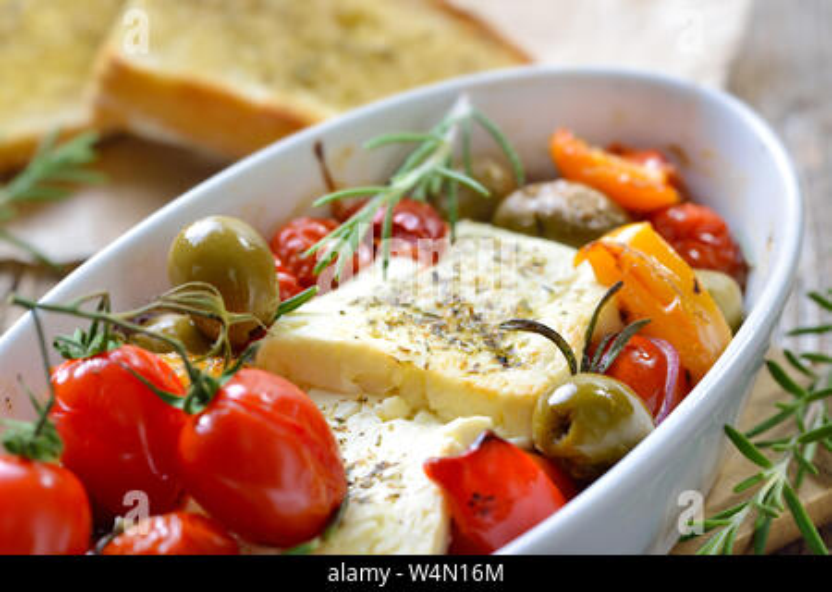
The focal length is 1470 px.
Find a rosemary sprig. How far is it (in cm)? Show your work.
Location: (413, 182)
Opposite edges: (305, 256), (492, 123)
Size in the image = sqrt((492 - 305)**2 + (256 - 123)**2) = 229 px
Real size ~ 5.6 cm
Distance from the camera = focal length * real size / size in the image = 1470 * 5.6 / 229 = 35.9 cm
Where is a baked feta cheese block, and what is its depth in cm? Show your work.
Location: (446, 330)
Opposite edges: (257, 359), (612, 308)
Size in the image = sqrt((612 - 257)**2 + (359 - 308)**2) = 359 px
Real size ~ 7.6 cm
Distance from the camera = focal length * real size / size in the image = 1470 * 7.6 / 359 = 31.1 cm
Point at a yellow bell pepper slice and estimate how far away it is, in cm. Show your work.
Location: (660, 293)
Opposite edges: (607, 234), (718, 356)
Size in the image = sqrt((718 - 607)**2 + (356 - 234)**2) = 165 px
Real size ~ 3.6 cm
Distance from the camera = focal length * real size / size in the image = 1470 * 3.6 / 165 = 32.1 cm
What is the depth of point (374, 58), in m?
0.484
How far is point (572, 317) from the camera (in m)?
0.315
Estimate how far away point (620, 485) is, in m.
0.267
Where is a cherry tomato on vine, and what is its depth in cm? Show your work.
Location: (119, 428)
Opposite edges: (100, 354), (150, 511)
Size in the image = sqrt((150 - 100)**2 + (511 - 354)**2) = 165 px
Real size ~ 3.1 cm
Distance from the camera = focal length * real size / size in the image = 1470 * 3.1 / 165 = 27.6 cm
